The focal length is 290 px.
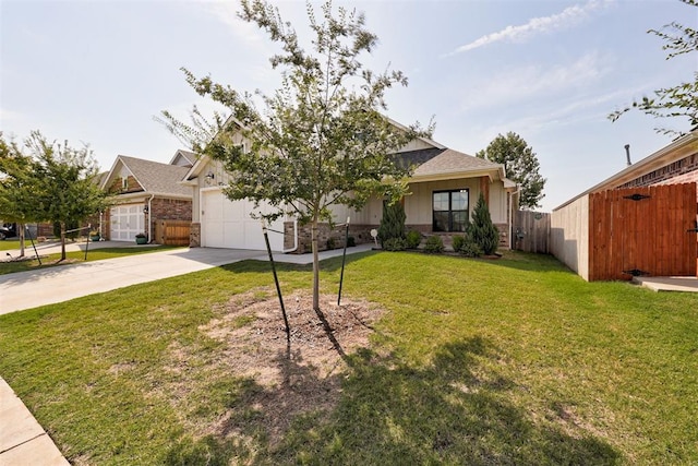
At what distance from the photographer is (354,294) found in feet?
18.1

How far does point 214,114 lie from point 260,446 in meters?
3.65

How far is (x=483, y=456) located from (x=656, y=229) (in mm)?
6964

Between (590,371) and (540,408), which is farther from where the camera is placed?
(590,371)

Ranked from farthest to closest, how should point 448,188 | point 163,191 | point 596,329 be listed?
point 163,191, point 448,188, point 596,329

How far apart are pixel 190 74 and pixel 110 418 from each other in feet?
12.4

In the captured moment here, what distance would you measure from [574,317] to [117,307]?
23.8 ft

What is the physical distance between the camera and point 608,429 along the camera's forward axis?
6.94ft

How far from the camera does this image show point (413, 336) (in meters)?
3.66

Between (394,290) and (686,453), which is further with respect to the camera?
(394,290)

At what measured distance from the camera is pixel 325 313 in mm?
4496

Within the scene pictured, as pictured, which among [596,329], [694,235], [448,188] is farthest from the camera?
[448,188]

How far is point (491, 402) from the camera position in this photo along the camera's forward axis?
2406 millimetres

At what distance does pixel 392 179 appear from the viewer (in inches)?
166

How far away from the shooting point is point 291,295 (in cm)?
545

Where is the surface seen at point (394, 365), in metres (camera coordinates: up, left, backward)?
(-1.39, -0.48, -3.03)

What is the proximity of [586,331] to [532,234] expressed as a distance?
10.4m

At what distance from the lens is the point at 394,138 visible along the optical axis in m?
4.17

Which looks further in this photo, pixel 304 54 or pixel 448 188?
pixel 448 188

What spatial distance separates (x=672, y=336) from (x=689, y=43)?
314 centimetres

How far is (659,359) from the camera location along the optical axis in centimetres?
299

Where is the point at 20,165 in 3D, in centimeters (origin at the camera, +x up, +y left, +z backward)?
(230, 1119, -980)

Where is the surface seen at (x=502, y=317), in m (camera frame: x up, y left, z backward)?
(-1.25, -2.28, -4.29)
